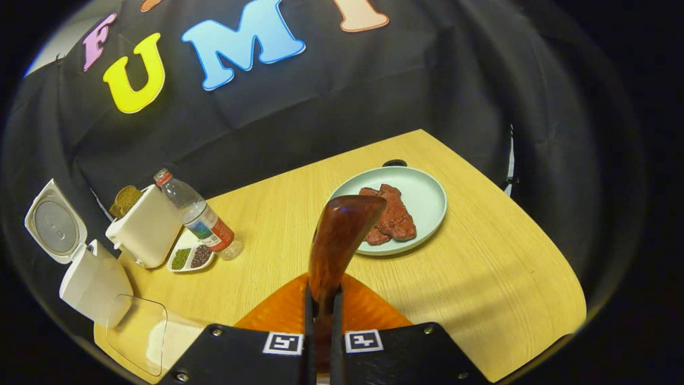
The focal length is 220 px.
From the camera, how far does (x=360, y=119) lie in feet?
2.115

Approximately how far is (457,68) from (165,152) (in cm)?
105.4

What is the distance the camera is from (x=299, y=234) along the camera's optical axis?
1.255ft

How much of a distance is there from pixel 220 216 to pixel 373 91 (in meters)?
0.600

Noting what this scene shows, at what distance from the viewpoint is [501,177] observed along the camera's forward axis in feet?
1.957

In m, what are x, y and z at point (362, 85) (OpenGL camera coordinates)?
(0.070, 0.360, -0.578)

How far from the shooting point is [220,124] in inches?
23.23

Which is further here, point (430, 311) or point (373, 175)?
point (373, 175)

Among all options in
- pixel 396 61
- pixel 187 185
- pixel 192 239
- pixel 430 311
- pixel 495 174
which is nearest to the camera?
pixel 430 311

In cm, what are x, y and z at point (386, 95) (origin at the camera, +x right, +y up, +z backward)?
(14.5, 33.7, -60.1)

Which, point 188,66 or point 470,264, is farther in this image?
point 188,66

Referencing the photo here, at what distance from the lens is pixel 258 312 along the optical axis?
8.4cm

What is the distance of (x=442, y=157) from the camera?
1.415ft

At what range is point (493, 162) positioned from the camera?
581 millimetres

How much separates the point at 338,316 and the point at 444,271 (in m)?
0.209

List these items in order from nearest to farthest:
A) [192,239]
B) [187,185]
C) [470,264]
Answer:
[470,264] < [187,185] < [192,239]

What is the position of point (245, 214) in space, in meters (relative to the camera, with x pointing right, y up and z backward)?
(-0.229, -0.063, -0.485)

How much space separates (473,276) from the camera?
0.214 meters

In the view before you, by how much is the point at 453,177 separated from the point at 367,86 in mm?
411

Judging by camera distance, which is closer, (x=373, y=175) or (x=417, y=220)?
(x=417, y=220)

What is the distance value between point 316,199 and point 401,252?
0.227m

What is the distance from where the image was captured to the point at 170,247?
1.428ft

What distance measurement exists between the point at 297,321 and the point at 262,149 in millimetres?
669
